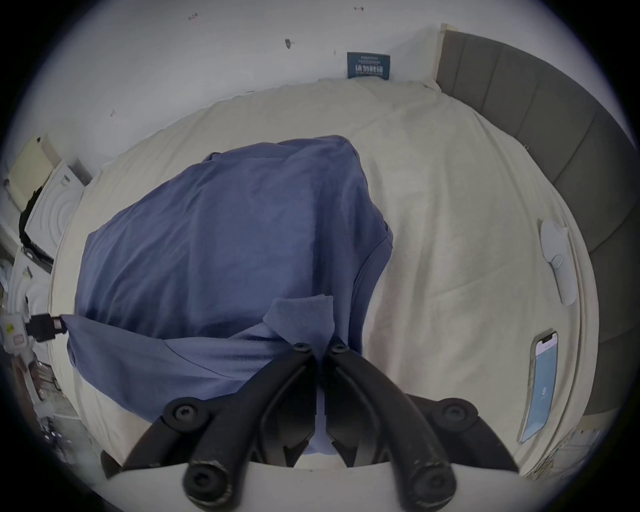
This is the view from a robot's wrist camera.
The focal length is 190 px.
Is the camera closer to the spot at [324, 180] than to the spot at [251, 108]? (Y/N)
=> Y.
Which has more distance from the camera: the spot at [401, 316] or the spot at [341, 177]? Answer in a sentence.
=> The spot at [341, 177] is more distant.
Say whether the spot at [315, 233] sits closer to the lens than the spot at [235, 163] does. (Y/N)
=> Y.
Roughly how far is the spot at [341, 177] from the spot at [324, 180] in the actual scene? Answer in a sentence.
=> The distance is about 0.018 meters.
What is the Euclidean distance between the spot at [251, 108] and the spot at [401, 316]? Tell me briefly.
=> Somewhere around 0.545 meters.
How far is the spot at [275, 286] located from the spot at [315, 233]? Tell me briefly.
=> Best guess: 0.058 meters.
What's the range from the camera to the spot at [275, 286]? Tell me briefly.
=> About 0.156 meters.
